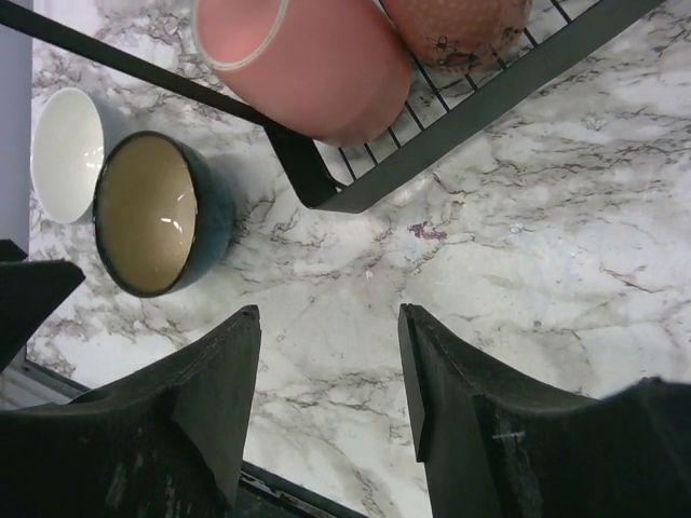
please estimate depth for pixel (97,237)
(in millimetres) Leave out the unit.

341

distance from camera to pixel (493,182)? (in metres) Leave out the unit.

0.253

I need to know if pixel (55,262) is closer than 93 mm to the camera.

No.

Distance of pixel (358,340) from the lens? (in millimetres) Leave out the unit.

303

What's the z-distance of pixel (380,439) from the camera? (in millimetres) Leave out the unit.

297

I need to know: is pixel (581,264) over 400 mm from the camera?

No.

